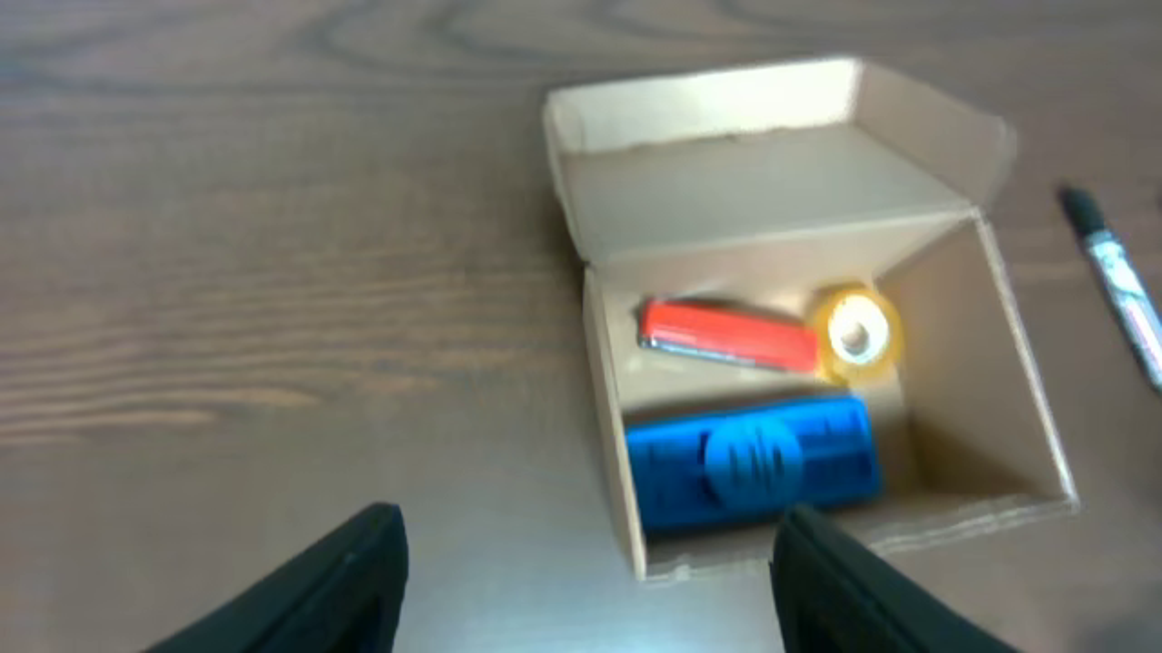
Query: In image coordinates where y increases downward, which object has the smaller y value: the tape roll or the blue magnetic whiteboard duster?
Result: The tape roll
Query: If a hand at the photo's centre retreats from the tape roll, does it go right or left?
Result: Left
